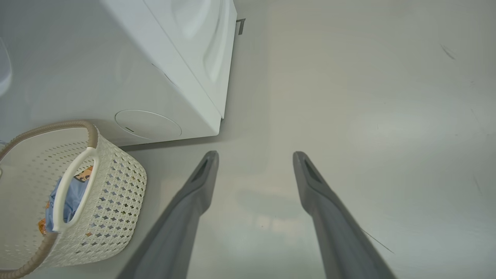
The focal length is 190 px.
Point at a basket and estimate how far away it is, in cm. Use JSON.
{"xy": [54, 151], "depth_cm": 41.1}
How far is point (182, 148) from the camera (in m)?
0.441
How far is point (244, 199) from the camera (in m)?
0.339
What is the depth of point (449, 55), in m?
0.347
